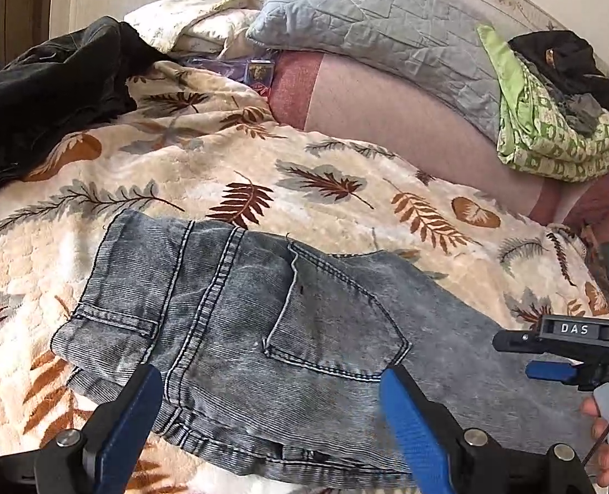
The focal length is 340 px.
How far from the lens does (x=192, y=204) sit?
0.371 meters

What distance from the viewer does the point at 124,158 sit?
0.405 metres

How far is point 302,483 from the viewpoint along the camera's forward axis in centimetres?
18.0

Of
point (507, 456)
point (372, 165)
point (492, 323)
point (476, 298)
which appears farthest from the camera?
point (372, 165)

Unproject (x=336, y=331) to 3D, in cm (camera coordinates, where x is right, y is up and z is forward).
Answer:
(2.6, -6.6, 26.2)

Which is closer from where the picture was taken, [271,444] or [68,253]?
[271,444]

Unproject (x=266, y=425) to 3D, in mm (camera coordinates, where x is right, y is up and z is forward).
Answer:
(-20, -100, 171)

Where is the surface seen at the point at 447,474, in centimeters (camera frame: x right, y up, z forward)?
(3.5, -5.1, 6.1)

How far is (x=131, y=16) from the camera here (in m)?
0.604

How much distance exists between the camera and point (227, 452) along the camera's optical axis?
0.569ft

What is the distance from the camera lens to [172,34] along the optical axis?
1.981 feet

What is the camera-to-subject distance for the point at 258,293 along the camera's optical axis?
9.34 inches

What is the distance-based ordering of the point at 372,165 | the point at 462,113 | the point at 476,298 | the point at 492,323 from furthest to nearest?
the point at 462,113 > the point at 372,165 > the point at 476,298 > the point at 492,323

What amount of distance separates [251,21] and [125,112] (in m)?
0.370

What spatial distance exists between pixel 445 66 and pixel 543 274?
462 millimetres

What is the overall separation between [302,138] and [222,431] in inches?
22.08

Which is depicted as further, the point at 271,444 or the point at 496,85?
the point at 496,85

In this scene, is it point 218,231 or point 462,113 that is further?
point 462,113

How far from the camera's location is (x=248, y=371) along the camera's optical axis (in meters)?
0.205

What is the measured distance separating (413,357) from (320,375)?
0.098m

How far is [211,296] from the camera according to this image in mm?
230

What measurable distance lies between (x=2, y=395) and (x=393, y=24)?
83.7cm

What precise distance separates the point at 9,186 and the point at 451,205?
2.322ft
